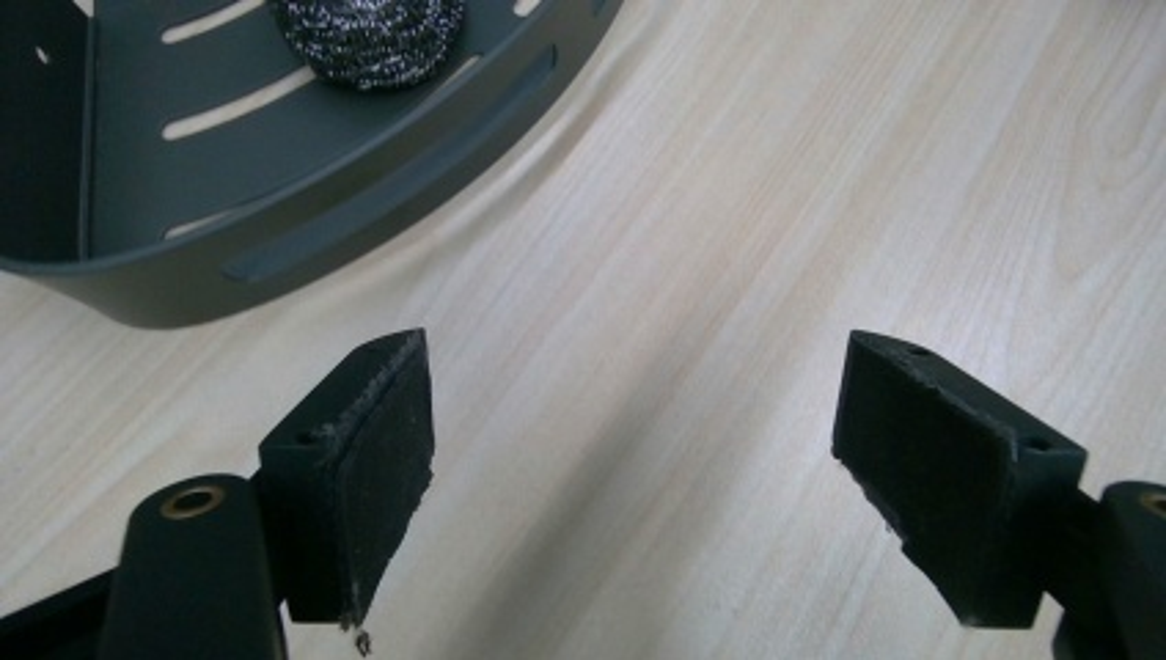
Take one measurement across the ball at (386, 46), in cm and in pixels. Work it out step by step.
Physical span ≈ 4.9 cm
Edge pixels: (290, 46), (452, 46)
Span in pixels = 452 - 290 = 162 px
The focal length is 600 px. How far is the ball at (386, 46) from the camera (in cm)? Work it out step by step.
Distance from the camera = focal length × physical span / span in pixels = 600 × 4.9 / 162 = 18.1 cm
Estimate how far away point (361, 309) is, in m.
0.18
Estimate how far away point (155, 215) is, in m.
0.19
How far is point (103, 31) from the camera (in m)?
0.21
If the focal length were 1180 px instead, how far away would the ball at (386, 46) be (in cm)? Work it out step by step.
Distance from the camera = focal length × physical span / span in pixels = 1180 × 4.9 / 162 = 35.7 cm
